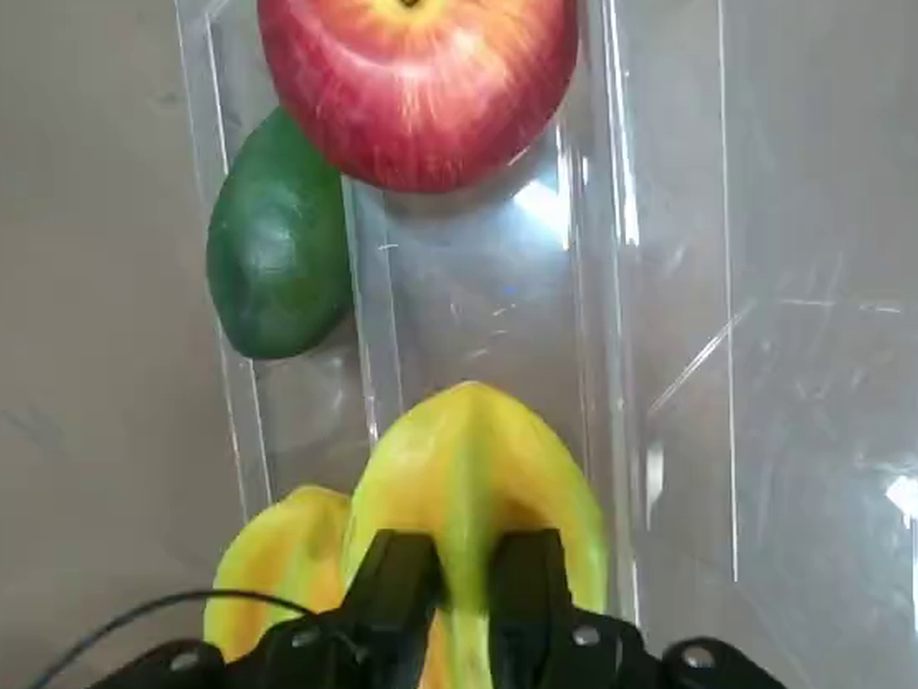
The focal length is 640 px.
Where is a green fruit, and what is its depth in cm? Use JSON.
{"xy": [279, 250], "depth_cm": 22.2}
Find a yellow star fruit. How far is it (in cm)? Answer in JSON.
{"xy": [471, 456], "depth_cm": 15.2}
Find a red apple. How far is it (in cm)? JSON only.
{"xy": [411, 60], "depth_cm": 13.6}
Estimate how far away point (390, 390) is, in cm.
31.3
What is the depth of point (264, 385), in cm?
31.7
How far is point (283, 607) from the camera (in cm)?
23.6
